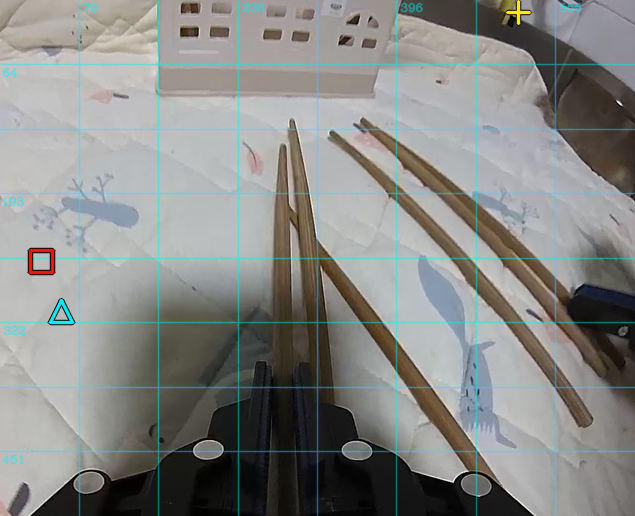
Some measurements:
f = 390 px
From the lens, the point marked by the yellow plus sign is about forty-four centimetres away.
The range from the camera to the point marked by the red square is fourteen centimetres.
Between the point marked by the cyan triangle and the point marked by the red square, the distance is three centimetres.
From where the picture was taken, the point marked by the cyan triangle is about thirteen centimetres away.
